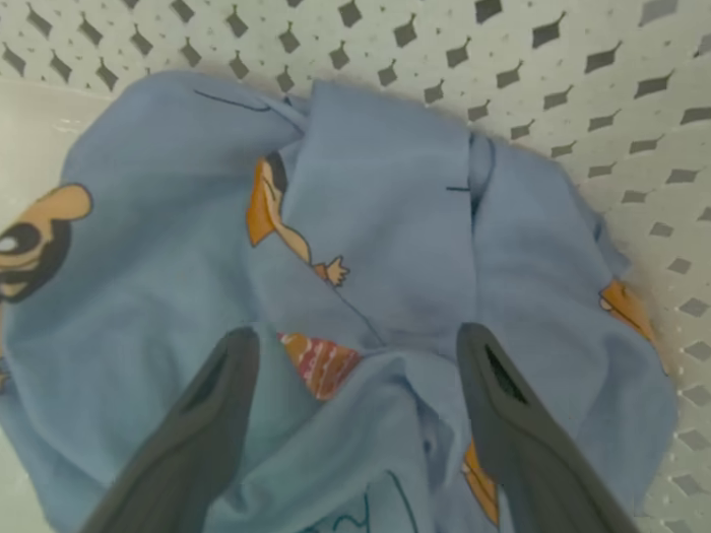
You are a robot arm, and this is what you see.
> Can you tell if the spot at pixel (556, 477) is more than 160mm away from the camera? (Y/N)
N
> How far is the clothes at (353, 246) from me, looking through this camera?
109mm
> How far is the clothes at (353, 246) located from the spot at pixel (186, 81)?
53mm
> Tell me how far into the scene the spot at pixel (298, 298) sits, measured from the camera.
109mm
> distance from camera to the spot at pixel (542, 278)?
115mm
